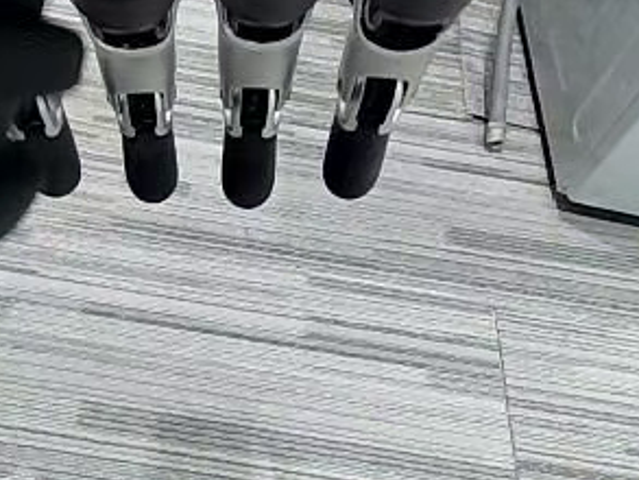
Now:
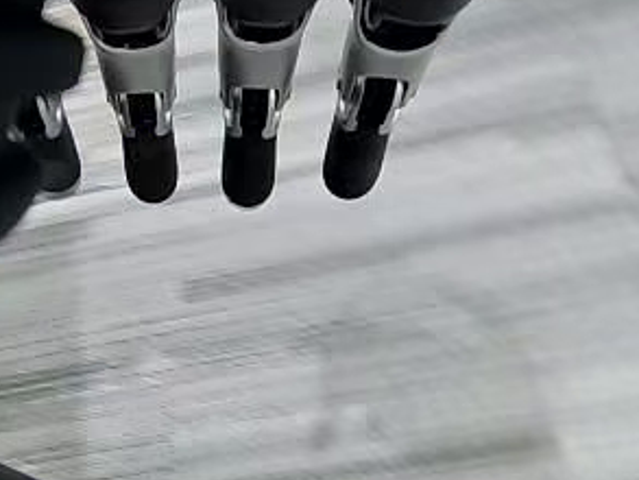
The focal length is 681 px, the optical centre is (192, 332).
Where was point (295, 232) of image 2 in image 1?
[205, 386]
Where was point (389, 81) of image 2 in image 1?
on the gripper
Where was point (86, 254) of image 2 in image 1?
out of view
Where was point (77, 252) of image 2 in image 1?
out of view
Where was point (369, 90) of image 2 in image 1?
on the gripper
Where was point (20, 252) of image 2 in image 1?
out of view
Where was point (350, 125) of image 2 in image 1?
on the gripper
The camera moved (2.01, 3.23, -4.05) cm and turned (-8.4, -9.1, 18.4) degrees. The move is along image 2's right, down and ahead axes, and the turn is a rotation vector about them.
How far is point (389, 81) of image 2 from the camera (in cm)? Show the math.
Match in image 1: it moves with the camera, so can't triangulate
Estimated depth ≈ 15.1 cm
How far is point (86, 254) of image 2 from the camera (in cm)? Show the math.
Match in image 1: out of view, so can't triangulate
Estimated depth ≈ 75.4 cm
